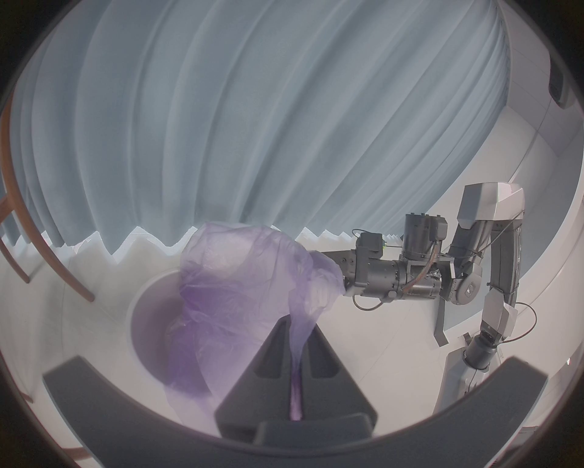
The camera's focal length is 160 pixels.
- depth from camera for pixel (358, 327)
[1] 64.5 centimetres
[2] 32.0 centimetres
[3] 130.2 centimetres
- [1]
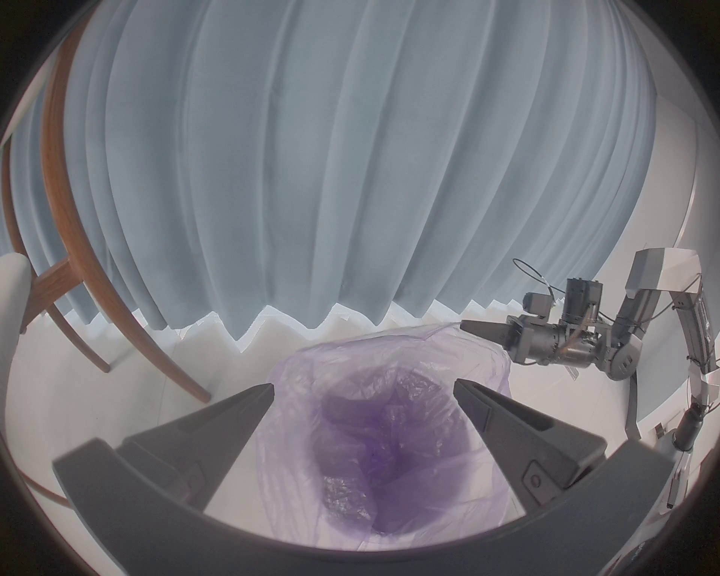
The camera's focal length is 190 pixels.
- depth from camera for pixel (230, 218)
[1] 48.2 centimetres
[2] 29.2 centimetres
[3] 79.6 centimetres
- [2]
